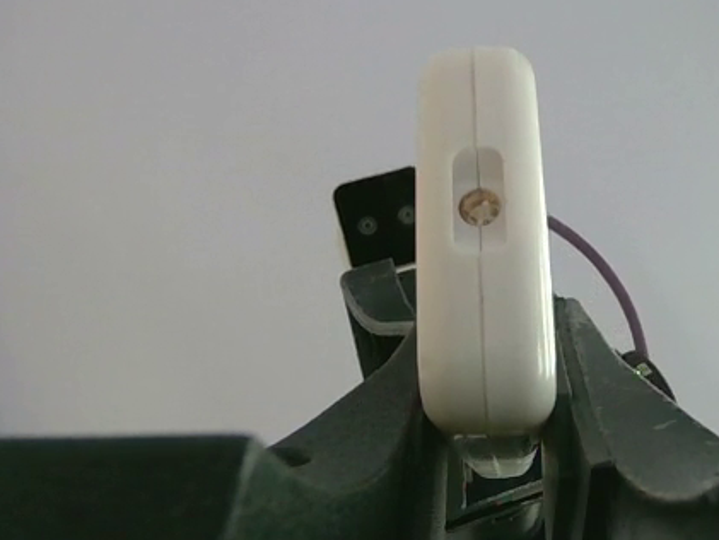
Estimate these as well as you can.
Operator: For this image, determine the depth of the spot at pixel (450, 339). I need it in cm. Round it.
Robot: 9 cm
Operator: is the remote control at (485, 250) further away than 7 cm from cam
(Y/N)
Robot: Y
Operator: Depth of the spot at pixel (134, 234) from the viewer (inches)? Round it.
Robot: 30 in
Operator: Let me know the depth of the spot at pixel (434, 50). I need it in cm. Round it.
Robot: 79 cm
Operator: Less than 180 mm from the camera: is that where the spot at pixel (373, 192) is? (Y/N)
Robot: N
